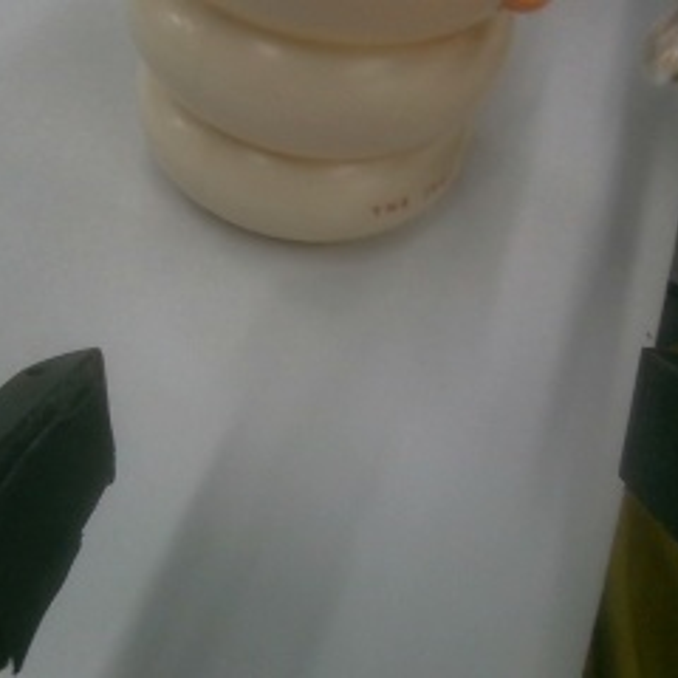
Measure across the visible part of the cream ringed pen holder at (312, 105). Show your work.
Physical size ≈ 9.1 cm
Edges: (145, 121), (473, 121)
Apparent size = 473 − 145 = 328 px
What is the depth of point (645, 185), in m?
0.22
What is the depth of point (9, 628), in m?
0.07
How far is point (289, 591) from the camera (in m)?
0.14
